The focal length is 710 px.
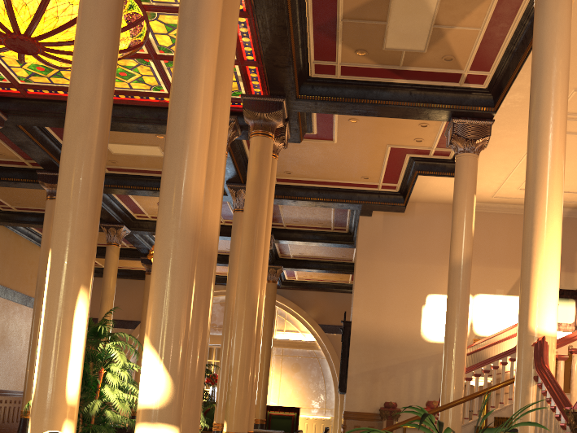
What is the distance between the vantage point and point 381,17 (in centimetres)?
931

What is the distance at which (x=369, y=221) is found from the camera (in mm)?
16721

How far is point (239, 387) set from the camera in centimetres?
1000

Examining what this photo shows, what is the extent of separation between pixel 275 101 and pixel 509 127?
4.17 metres

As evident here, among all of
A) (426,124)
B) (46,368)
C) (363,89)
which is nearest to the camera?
(46,368)

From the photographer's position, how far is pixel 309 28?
31.7 ft

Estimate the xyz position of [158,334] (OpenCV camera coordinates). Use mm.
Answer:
(-996, 908, 5482)

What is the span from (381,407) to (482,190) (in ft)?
17.2

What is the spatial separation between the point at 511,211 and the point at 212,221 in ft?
37.2

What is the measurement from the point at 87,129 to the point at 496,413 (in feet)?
23.7

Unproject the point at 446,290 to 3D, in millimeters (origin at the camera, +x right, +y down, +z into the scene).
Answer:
(3678, 1699, 16172)

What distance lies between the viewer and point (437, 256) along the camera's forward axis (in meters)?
16.4

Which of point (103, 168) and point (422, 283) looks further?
point (422, 283)

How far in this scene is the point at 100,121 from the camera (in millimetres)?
6042

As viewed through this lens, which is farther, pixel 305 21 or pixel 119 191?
pixel 119 191

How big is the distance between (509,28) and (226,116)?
169 inches

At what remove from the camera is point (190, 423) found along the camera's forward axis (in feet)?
20.1

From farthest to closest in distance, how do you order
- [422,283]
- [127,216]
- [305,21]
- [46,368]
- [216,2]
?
[127,216] > [422,283] > [305,21] > [216,2] > [46,368]

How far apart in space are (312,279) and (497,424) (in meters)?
17.0

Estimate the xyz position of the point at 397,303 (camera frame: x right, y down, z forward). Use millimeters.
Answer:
(2542, 1979, 16151)

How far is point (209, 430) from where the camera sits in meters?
23.5

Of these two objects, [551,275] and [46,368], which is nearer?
[46,368]

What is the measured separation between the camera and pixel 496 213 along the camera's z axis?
53.7 feet
